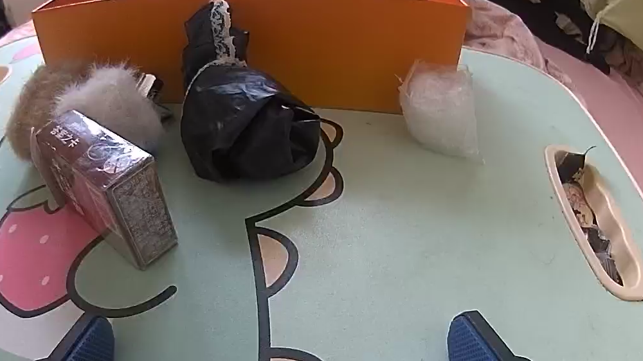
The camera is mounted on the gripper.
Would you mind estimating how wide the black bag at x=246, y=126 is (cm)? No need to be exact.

approximately 4 cm

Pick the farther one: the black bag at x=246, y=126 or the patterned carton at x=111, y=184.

the black bag

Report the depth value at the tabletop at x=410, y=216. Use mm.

approximately 152 mm

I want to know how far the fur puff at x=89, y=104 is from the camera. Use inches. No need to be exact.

approximately 6 in

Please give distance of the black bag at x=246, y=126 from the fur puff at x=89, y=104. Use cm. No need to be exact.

approximately 7 cm

